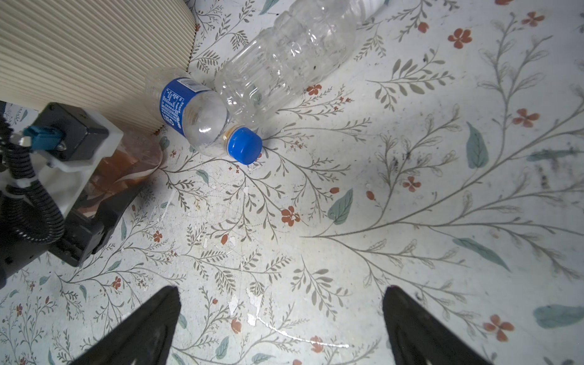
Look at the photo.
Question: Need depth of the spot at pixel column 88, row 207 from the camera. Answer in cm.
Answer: About 20.4 centimeters

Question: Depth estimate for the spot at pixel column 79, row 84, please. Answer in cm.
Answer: About 19.2 centimeters

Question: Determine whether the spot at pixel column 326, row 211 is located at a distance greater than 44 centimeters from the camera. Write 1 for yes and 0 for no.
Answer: 0

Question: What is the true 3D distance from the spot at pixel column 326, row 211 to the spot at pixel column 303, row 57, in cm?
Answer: About 12.7 centimeters

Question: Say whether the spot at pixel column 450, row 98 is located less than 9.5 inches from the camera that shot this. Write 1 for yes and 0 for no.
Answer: 1

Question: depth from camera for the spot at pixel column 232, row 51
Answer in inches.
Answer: About 10.5 inches

